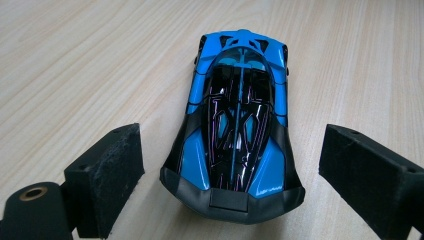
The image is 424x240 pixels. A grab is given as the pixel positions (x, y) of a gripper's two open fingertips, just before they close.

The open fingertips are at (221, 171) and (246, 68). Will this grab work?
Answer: No

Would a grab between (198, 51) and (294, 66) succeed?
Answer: No

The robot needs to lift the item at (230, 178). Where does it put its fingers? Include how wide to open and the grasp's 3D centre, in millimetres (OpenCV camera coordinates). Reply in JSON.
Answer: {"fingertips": [[175, 105], [298, 119]], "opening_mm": 86, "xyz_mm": [16, -5, 151]}

